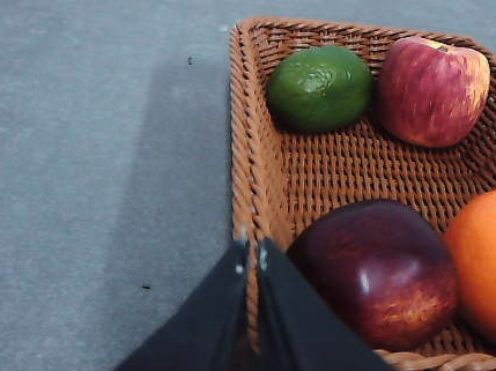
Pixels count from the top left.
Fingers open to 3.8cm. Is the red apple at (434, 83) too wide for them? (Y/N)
Y.
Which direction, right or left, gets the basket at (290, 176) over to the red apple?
Right.
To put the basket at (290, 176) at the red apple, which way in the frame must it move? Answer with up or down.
Up.
